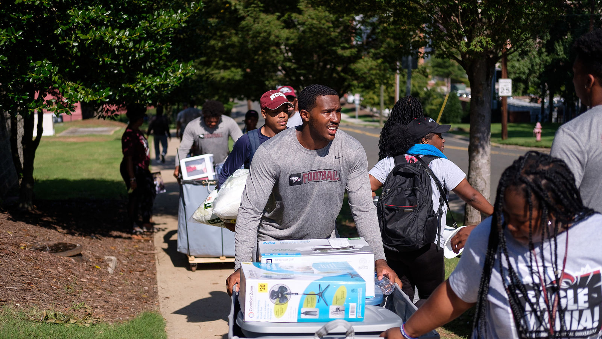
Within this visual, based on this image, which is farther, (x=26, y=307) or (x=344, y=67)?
(x=344, y=67)

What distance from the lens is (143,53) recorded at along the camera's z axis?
6613 millimetres

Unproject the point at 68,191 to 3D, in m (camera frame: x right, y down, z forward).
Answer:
(-4.92, 0.46, 11.88)

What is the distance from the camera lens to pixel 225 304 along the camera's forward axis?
562 centimetres

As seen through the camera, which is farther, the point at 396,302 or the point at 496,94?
the point at 496,94

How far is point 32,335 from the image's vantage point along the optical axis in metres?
4.28

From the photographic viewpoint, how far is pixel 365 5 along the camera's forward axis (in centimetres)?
741

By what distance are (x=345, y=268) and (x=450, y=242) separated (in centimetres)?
95

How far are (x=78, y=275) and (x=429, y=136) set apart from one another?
385 centimetres

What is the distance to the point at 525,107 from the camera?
182 ft

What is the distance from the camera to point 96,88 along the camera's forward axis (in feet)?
21.4

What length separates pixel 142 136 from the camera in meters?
7.78

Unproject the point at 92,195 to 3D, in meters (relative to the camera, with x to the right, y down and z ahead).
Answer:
(-4.26, 0.53, 11.45)

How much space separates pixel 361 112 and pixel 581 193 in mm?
58912

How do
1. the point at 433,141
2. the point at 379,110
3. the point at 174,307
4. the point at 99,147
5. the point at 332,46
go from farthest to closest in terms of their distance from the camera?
the point at 379,110, the point at 99,147, the point at 332,46, the point at 174,307, the point at 433,141

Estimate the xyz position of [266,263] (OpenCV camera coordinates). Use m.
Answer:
(-0.16, 0.43, 2.56)

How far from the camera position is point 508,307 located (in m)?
1.96

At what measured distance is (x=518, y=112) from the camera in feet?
153

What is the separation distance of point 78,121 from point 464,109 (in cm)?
3216

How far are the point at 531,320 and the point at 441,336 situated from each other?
2.84 metres

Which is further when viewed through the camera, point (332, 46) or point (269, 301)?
point (332, 46)

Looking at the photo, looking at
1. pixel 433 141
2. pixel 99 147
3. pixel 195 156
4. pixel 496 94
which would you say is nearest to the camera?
pixel 433 141

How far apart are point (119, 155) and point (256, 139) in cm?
1678
